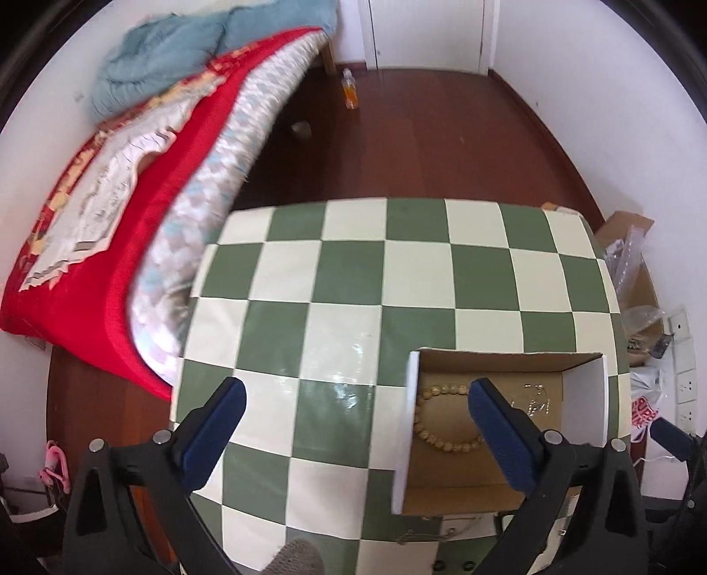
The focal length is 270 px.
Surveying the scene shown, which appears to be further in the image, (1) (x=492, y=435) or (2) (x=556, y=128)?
(2) (x=556, y=128)

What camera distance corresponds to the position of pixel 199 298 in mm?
311

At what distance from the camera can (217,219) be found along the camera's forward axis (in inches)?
16.20

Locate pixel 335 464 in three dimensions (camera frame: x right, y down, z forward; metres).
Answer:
(-0.019, 0.156, 0.223)

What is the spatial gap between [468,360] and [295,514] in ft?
0.731

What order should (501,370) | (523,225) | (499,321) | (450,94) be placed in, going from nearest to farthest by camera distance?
1. (501,370)
2. (499,321)
3. (523,225)
4. (450,94)

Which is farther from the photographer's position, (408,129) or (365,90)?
(365,90)

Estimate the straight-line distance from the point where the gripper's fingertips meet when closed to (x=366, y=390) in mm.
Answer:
129

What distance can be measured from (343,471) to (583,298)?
0.341m

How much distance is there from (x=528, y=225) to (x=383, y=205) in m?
0.200

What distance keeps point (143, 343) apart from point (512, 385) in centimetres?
46.1

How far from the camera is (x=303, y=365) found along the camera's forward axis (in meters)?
0.265

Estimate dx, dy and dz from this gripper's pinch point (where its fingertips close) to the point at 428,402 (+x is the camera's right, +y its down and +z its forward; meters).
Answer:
(0.069, 0.061, 0.104)

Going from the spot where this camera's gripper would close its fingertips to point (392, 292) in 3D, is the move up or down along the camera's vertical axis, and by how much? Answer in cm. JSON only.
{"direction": "up", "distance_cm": 4.3}

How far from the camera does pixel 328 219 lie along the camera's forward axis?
1.098ft

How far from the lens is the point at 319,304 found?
29.0 cm

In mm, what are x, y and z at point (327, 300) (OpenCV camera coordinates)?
(-30, 0, 290)

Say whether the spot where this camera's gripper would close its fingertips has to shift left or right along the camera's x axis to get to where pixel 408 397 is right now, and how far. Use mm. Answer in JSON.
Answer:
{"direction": "right", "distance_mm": 37}

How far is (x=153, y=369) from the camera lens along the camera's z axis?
319 mm

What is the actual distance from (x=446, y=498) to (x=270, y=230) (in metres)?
0.359

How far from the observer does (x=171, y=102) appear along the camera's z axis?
64.3 centimetres

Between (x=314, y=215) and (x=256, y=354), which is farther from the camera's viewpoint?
(x=314, y=215)

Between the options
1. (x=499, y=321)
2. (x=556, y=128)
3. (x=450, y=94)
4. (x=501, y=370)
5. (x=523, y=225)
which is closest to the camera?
(x=501, y=370)

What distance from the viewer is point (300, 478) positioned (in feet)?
0.719

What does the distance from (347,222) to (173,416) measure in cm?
32.6

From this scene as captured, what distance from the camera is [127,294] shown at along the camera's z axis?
28.3cm

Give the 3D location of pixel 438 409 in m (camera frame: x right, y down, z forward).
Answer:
(0.077, 0.103, 0.231)
